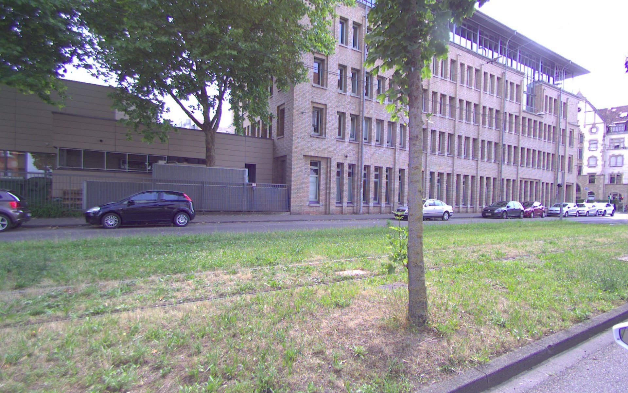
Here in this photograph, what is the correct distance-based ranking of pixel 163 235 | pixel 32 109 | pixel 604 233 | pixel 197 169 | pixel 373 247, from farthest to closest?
pixel 32 109, pixel 197 169, pixel 604 233, pixel 163 235, pixel 373 247

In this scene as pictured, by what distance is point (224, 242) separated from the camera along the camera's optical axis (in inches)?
342

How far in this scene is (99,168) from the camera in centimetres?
1834

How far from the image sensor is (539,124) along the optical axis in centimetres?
3841

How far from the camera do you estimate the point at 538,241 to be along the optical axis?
35.2 feet

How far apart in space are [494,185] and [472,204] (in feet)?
14.2

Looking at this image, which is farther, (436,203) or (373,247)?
(436,203)

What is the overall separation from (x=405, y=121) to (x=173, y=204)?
12.1 metres

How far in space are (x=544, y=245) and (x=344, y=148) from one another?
15391 millimetres

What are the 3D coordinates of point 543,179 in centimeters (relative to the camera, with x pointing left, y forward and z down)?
(-2794, 3955, -232)

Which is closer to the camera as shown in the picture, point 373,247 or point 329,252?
point 329,252

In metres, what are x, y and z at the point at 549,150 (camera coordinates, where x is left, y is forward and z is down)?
(-29.20, 40.26, -5.83)

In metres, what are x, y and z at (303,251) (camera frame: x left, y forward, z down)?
(0.31, 7.55, 1.18)

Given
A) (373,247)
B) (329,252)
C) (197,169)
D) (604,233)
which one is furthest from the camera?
(197,169)

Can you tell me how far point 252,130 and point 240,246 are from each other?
2148cm

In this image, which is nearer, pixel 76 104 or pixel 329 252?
pixel 329 252

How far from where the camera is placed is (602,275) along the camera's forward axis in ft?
17.9

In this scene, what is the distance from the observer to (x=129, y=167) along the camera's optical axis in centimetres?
2331

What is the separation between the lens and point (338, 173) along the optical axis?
2380 cm

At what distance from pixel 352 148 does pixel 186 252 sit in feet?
61.3

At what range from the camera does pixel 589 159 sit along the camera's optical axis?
231 feet

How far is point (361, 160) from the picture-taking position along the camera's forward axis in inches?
965

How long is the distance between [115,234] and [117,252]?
146 inches
